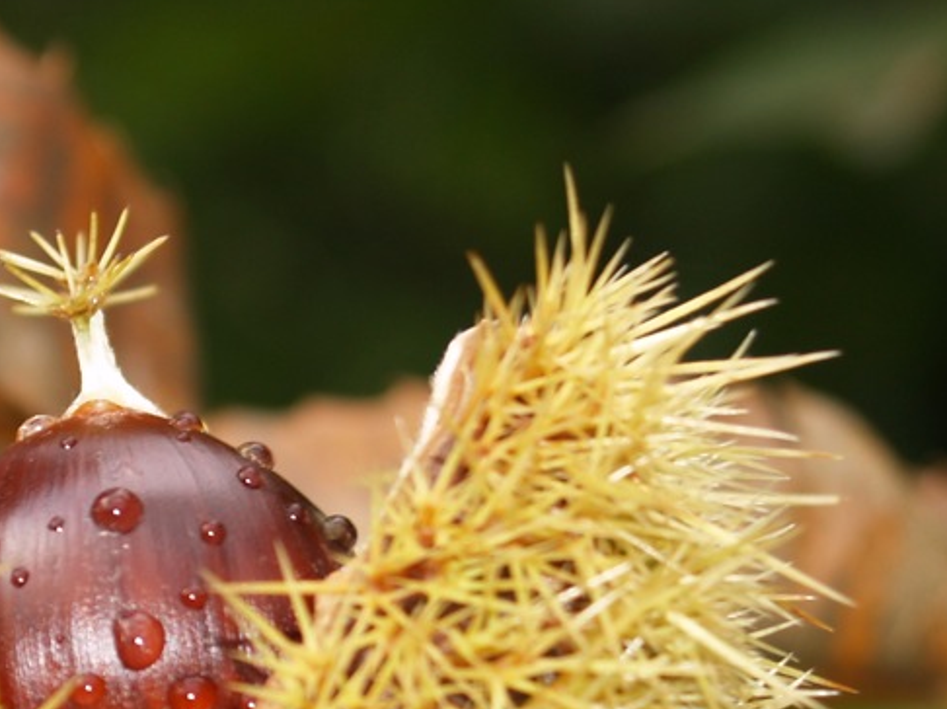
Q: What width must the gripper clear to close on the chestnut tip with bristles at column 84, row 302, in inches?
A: 0.3 inches
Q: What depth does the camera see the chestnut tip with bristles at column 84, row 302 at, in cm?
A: 22.1 centimeters
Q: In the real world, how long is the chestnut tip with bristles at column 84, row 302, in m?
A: 0.013 meters
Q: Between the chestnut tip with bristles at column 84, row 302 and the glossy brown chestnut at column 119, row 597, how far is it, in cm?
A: 2.6 centimeters
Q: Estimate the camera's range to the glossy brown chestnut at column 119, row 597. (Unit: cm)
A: 20.4 centimeters
